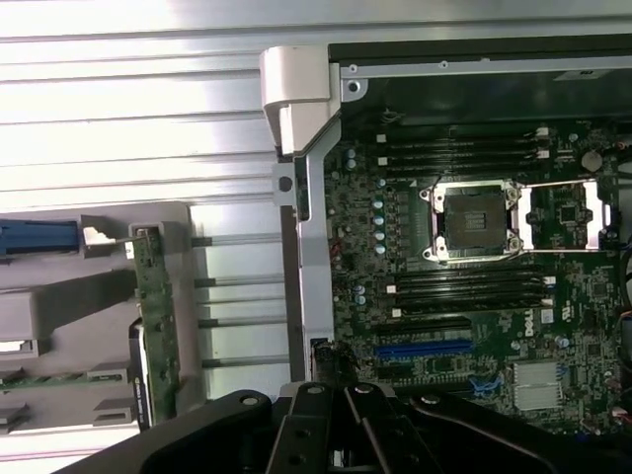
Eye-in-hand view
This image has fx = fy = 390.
- the motherboard at (474, 295) further than 86 centimetres from cam
Yes or no?
= no
- How far would I have to move to get from the motherboard at (474, 295) to the gpu at (157, 320) in a straight line, in cm?
= 28.2
- Are the camera and the gpu at (157, 320) separated by more than 10 centimetres? Yes or no?
= yes
- Depth of pixel (487, 385) from the viewer, in cm?
= 35.8
- How much distance separates the camera from pixel (377, 21), in cm?
= 36.8
- For this photo, is pixel (137, 414) or pixel (461, 209) closer to the camera?
= pixel (137, 414)
